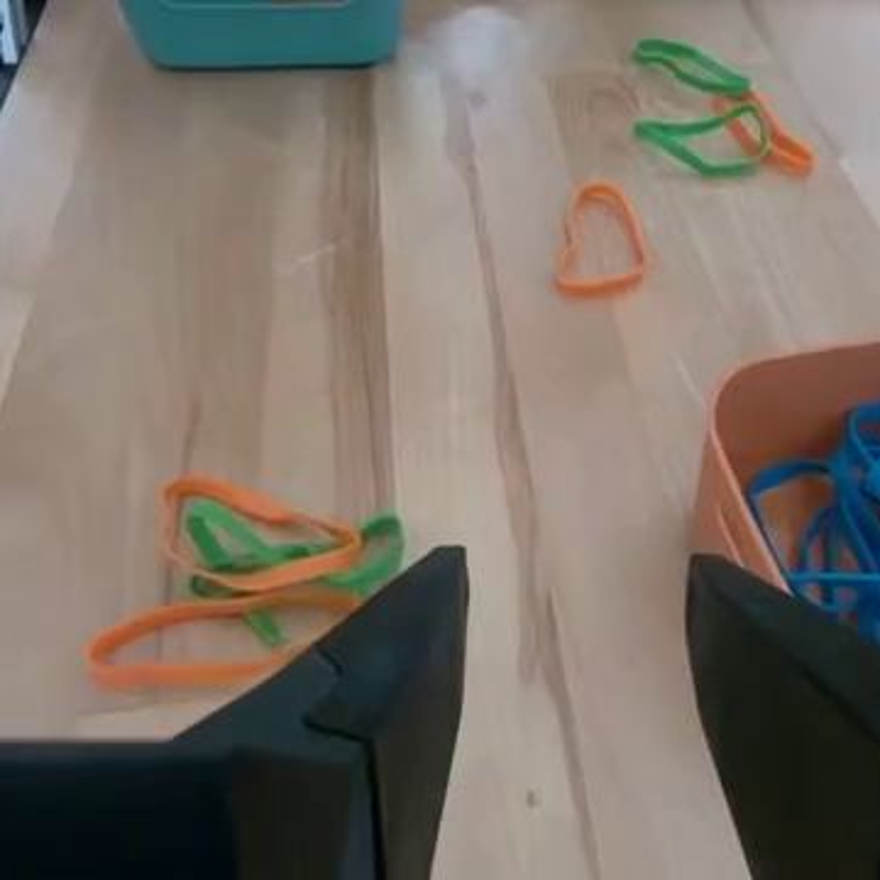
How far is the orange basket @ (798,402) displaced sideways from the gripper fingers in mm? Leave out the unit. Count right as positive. 83
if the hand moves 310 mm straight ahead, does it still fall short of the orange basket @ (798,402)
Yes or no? no
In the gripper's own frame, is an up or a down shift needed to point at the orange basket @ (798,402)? down
